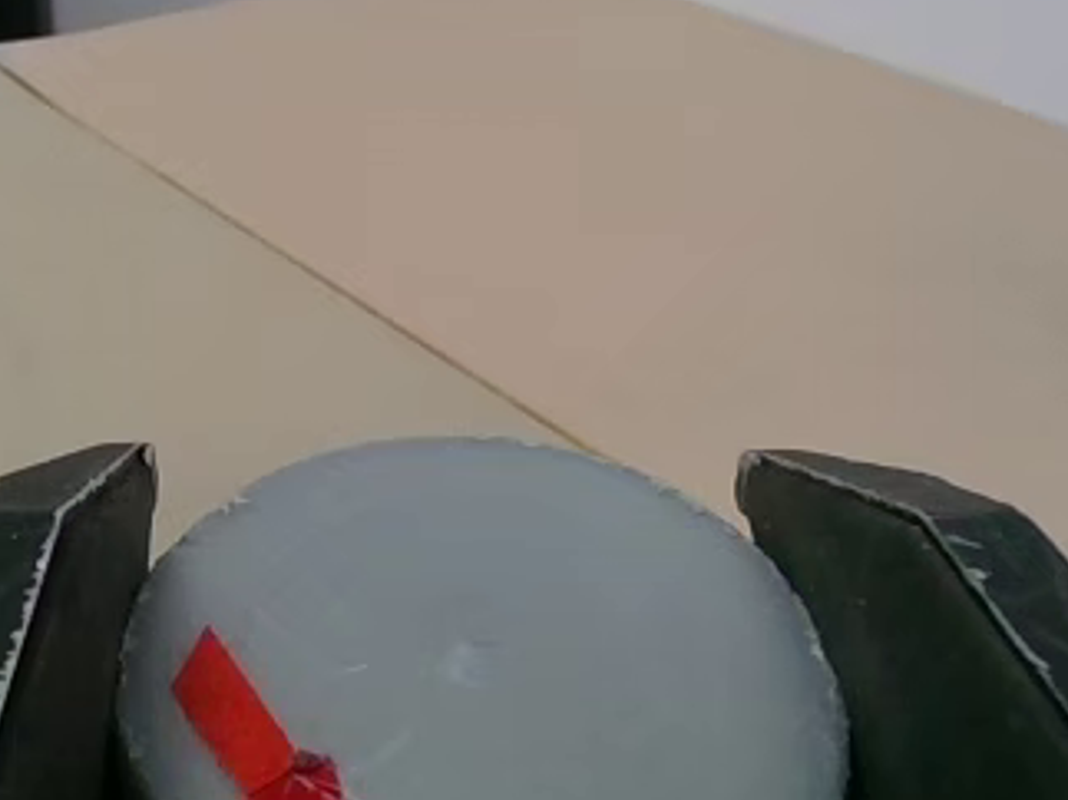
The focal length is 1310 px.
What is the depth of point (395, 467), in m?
0.096
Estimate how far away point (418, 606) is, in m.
0.083
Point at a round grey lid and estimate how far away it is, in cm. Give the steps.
Location: (560, 685)
Edge pixels: (127, 755), (844, 755)
Size in the image = 844 - 127 = 717 px
Real size ≈ 4.2 cm
Depth = focal length * real size / size in the image = 1310 * 4.2 / 717 = 7.7 cm
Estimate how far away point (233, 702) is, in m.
0.078
